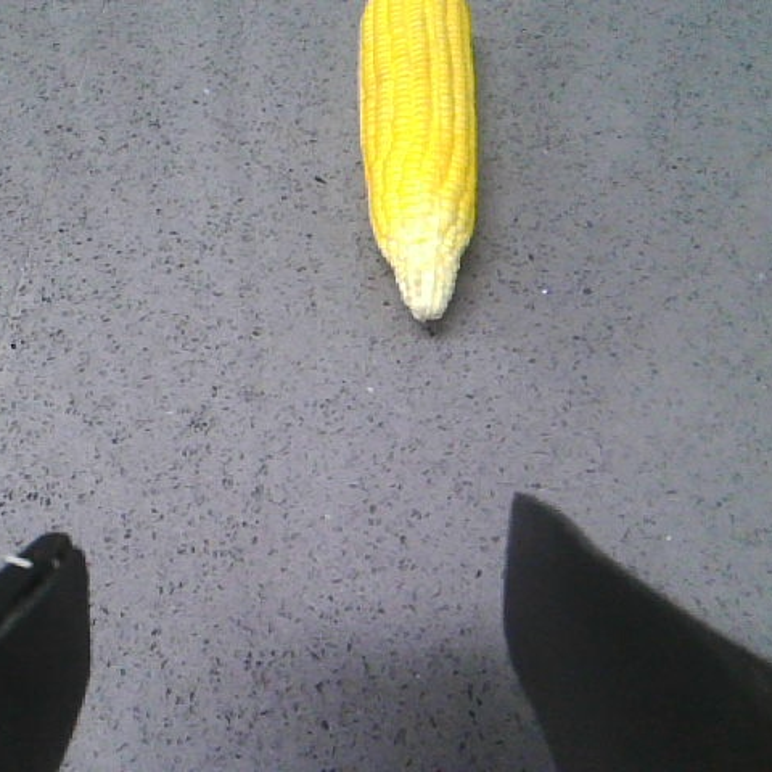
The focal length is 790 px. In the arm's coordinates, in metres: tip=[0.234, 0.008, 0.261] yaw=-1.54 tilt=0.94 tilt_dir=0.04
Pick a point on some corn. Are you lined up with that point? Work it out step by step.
Corn: at (417, 139)
Spot straight below the gripper: (319, 745)
Offset right in the image ≈ 0.047 m
Offset up in the image ≈ 0.211 m
Image right, in the arm's axes = (cos(yaw), sin(yaw)) = (cos(-1.54), sin(-1.54)) = (0.031, -1.000)
Image up, in the arm's axes = (-sin(yaw), cos(yaw)) = (1.000, 0.031)
Move = offset right × image right + offset up × image up = 0.047 × (0.031, -1.000) + 0.211 × (1.000, 0.031) = (0.212, -0.040) m
New position = tip + move = (0.234, 0.008) + (0.212, -0.040) = (0.446, -0.032) m
Distance to move = √(0.212² + (-0.040)²) = 0.216 m
Lined up (within 0.02 m)? 0.216 ≥ 0.02, so no
